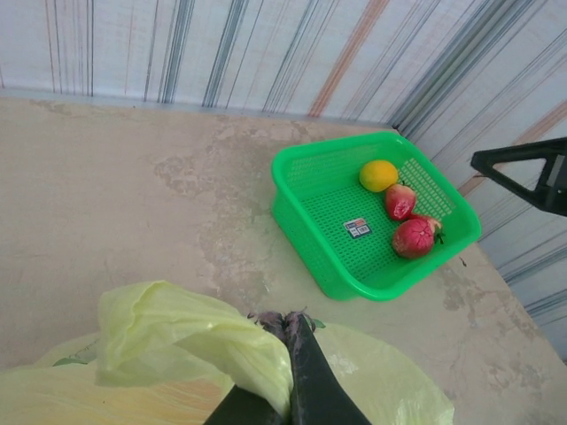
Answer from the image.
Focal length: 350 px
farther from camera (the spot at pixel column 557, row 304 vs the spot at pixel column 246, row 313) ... spot at pixel column 557, row 304
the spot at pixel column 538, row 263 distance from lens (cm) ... 72
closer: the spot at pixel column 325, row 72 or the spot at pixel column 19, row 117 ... spot at pixel column 19, row 117
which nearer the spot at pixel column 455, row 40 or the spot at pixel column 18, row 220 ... spot at pixel column 18, row 220
